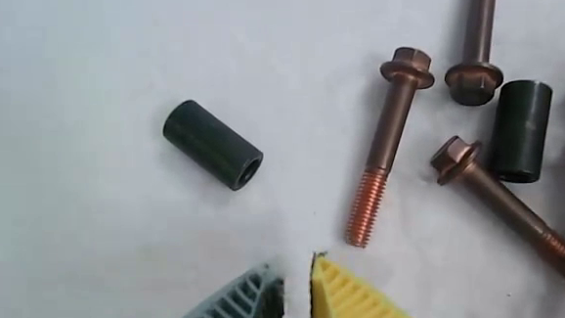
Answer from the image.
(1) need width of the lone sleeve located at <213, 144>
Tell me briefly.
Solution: I'd estimate 0.018 m.
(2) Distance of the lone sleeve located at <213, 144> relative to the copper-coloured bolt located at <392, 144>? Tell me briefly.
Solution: The distance is about 0.068 m.
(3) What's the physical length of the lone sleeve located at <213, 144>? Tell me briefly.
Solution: It's 0.039 m long.
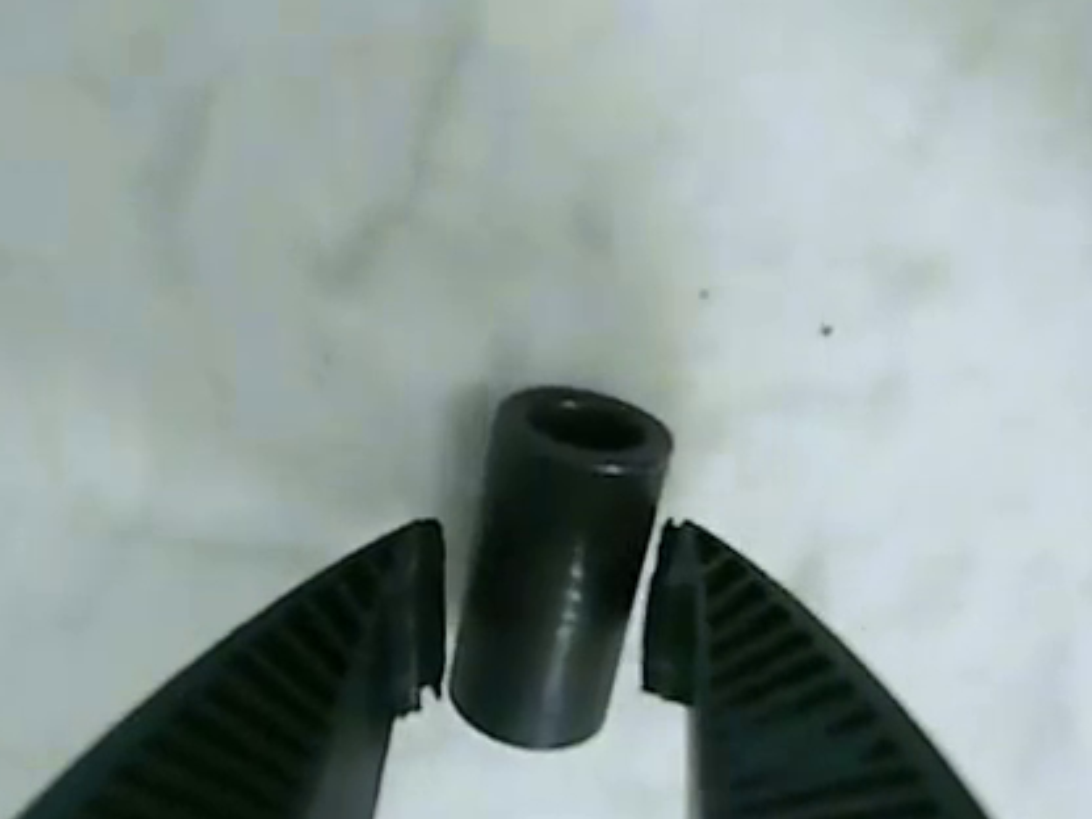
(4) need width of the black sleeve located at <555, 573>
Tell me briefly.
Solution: I'd estimate 0.018 m.
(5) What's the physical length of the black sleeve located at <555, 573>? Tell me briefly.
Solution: It's 0.039 m long.
